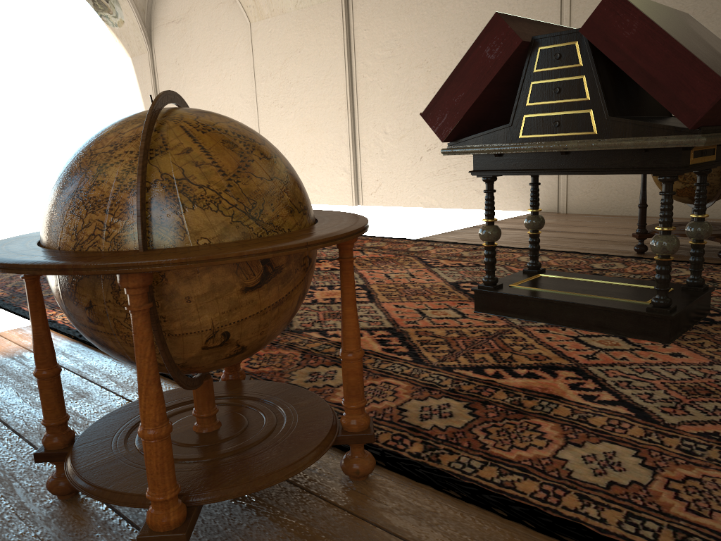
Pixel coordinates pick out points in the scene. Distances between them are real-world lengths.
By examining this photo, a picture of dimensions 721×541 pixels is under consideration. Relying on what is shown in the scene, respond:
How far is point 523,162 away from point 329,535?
110 inches

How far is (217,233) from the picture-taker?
178cm

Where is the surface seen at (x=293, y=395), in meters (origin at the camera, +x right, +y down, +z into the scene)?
(-0.28, 0.47, 2.58)

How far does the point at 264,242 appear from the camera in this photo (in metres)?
1.73

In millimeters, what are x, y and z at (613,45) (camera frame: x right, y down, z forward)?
(1336, -1253, 3295)

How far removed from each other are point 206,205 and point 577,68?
2.63m

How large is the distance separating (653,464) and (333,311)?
277cm

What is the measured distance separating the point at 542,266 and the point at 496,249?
1.08 metres

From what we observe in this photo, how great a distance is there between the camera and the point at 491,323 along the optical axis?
4.18 meters

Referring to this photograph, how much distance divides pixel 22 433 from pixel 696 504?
2.82 meters

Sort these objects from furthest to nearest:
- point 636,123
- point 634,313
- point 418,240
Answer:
point 418,240, point 634,313, point 636,123

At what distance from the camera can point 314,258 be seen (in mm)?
2137

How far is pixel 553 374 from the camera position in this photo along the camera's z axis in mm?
3238

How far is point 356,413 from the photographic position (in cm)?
230

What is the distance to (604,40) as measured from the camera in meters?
3.32

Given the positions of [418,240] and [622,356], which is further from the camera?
[418,240]

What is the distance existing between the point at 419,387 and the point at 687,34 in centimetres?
240

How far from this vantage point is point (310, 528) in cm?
207

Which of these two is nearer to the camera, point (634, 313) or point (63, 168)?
point (63, 168)

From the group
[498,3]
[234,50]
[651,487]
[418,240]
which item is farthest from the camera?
[234,50]

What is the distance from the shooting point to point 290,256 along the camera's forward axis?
195cm

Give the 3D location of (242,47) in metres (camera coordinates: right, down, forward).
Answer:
(-2.85, -5.69, 15.10)
